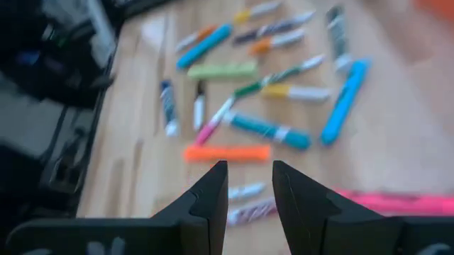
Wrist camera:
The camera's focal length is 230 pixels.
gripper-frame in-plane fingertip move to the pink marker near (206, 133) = left 4.3 cm, down 6.9 cm
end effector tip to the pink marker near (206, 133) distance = 23.0 cm
